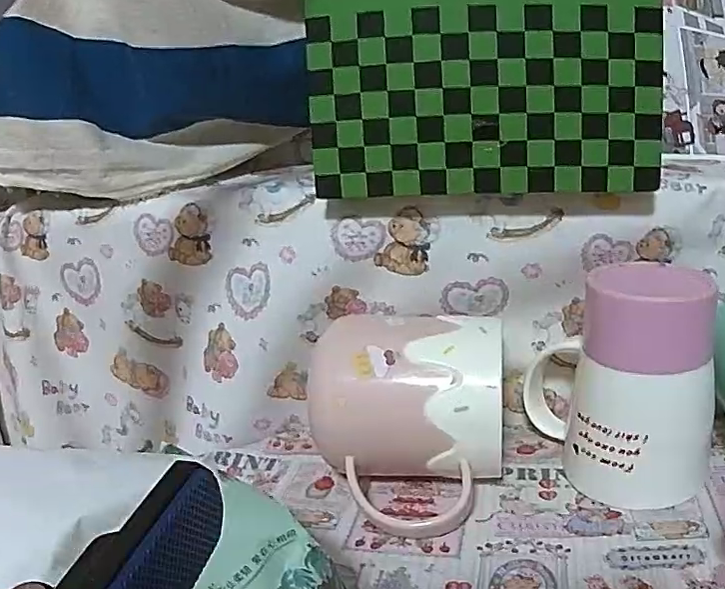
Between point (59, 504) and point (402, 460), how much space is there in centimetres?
16.4

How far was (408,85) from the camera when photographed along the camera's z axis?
0.924 feet

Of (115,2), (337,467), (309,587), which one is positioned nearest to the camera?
(309,587)

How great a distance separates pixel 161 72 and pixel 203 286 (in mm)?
134

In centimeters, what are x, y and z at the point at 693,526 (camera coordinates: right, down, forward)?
(15.0, 11.0, 24.2)

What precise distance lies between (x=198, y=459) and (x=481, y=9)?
29.2 centimetres

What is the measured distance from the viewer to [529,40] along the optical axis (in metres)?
0.262

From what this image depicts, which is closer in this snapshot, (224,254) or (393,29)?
(393,29)

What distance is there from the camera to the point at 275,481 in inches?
12.83

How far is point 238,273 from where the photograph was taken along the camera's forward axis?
1.170 ft

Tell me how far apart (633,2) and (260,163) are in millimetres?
253

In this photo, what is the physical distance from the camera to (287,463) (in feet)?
1.120

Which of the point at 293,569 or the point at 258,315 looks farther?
the point at 258,315

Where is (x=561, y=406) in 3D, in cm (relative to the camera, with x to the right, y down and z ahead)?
(11.5, 6.6, 34.0)

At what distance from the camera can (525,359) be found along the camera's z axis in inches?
13.49

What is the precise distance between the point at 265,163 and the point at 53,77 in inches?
6.17

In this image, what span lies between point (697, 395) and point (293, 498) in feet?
0.678

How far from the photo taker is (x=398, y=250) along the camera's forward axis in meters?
0.325

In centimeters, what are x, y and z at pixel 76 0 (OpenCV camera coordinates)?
(-19.1, -18.2, 33.2)

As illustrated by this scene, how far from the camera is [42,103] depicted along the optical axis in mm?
339

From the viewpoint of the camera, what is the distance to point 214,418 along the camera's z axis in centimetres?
37.3

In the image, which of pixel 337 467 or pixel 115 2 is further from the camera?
pixel 115 2

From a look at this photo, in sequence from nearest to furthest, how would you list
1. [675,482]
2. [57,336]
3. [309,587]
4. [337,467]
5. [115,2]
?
1. [309,587]
2. [675,482]
3. [337,467]
4. [115,2]
5. [57,336]
